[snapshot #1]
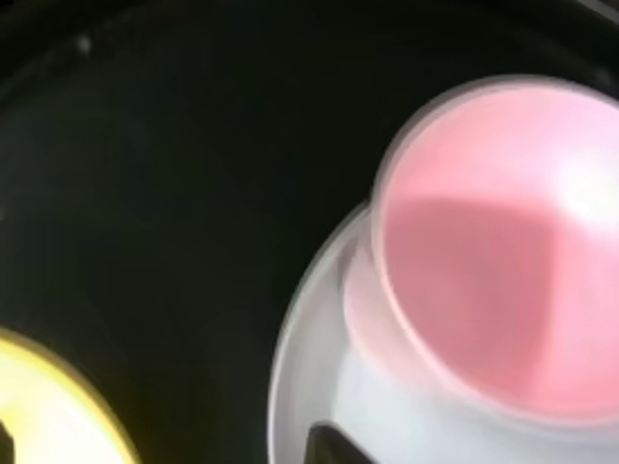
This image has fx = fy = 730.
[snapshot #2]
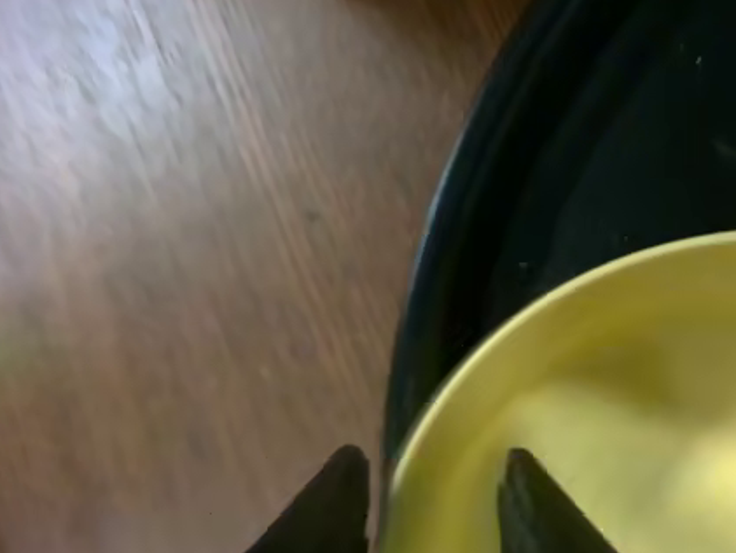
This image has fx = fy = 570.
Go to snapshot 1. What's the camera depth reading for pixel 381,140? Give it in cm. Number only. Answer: 28.6
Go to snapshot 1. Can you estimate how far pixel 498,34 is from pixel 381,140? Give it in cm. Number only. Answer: 6.5
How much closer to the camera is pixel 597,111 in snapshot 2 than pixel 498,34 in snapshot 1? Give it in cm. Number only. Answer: 17.6
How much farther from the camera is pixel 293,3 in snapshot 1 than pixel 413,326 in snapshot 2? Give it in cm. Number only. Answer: 17.0
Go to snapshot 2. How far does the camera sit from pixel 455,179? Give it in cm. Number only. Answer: 12.0
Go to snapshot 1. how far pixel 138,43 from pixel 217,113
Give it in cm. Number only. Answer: 4.2
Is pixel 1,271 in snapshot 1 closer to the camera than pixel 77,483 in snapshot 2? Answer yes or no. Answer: no
